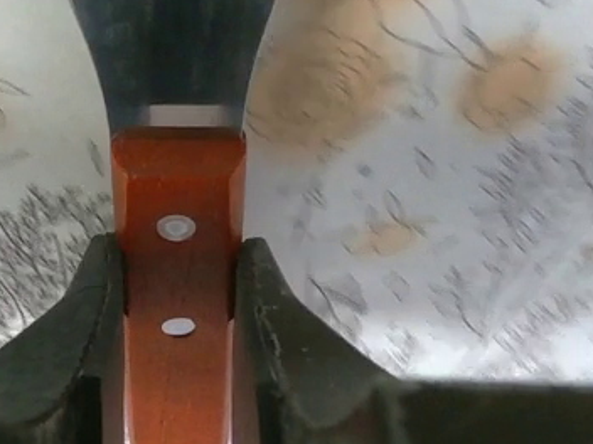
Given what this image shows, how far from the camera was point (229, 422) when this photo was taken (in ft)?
0.521

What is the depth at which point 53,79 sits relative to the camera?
4.81 inches

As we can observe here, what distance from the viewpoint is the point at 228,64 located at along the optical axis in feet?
0.371

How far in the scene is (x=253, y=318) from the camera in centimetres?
10.3

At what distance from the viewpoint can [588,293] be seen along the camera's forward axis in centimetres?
21.6

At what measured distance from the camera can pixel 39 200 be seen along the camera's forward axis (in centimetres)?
14.3

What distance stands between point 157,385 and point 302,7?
8.0 centimetres

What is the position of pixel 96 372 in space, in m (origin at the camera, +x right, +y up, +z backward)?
(-0.025, -0.019, -0.089)

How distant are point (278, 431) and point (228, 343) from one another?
0.066 metres

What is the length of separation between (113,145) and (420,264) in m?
0.095

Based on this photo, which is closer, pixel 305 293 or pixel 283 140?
pixel 283 140

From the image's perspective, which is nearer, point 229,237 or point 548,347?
point 229,237

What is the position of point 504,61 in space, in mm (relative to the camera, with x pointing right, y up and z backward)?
(39, 31, -143)

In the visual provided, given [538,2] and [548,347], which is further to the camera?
[548,347]

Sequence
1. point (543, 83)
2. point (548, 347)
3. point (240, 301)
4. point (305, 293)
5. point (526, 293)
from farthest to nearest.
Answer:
point (548, 347)
point (526, 293)
point (305, 293)
point (543, 83)
point (240, 301)

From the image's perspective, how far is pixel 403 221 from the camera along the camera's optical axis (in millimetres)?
174

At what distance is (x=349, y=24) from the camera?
12.8 cm

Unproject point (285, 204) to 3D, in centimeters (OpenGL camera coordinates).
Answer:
(-0.3, 0.4, -16.1)

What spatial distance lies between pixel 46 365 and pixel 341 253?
106 millimetres

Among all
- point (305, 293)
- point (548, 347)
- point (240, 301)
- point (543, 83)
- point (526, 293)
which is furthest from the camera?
point (548, 347)

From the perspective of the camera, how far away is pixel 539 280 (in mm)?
206

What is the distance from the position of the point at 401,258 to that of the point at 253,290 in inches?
3.16
